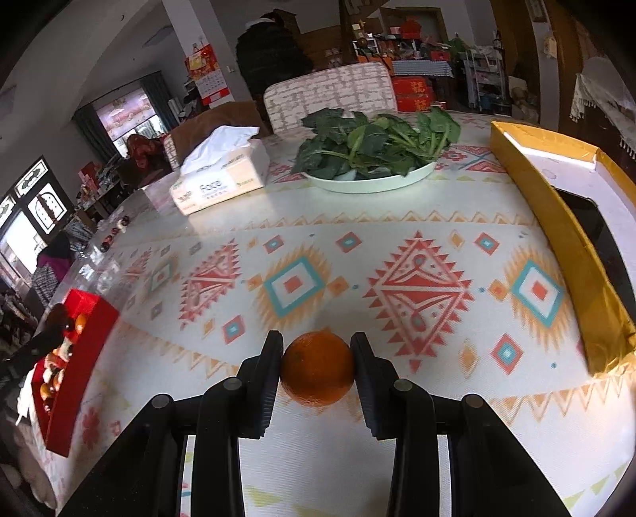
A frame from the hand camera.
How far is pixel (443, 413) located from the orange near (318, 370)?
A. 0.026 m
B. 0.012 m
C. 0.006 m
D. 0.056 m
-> D.
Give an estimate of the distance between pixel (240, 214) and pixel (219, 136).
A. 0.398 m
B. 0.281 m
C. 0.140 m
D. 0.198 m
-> C.
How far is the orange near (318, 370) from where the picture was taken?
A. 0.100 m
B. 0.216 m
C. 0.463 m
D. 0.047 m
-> A.
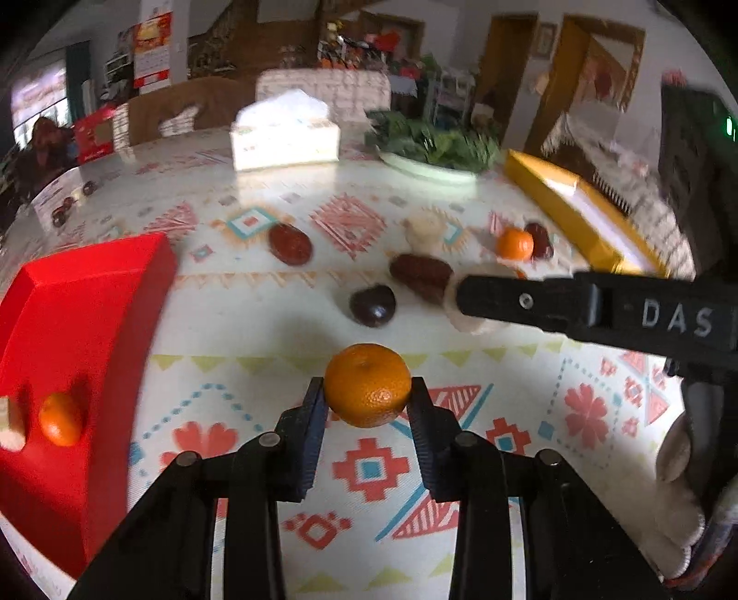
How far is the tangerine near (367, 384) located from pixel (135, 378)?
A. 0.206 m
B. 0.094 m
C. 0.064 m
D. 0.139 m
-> D.
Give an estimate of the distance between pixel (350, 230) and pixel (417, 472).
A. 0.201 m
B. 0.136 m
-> A.
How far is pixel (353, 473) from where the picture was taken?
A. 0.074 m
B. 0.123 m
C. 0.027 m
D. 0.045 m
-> B.
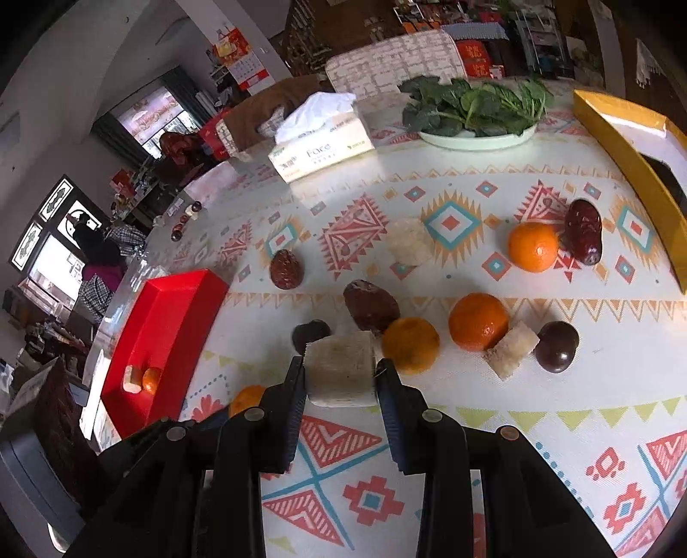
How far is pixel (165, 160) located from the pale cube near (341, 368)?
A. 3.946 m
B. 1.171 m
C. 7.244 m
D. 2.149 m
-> A.
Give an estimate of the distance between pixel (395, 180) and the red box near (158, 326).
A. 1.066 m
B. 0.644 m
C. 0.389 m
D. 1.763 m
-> C.
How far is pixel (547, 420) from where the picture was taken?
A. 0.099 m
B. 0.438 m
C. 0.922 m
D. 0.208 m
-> A.
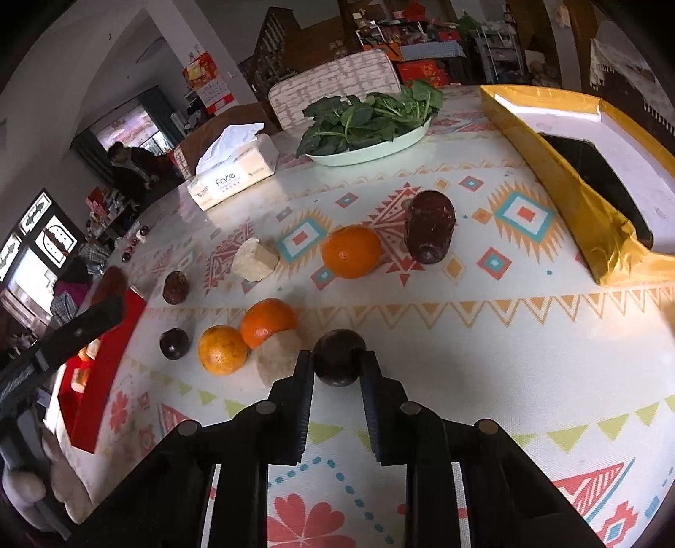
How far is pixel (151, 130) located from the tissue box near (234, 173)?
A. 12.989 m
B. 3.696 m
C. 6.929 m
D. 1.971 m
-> C.
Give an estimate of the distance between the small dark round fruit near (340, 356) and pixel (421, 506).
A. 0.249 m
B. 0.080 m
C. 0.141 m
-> B.
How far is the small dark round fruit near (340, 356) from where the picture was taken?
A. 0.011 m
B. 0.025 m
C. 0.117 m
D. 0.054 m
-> C.
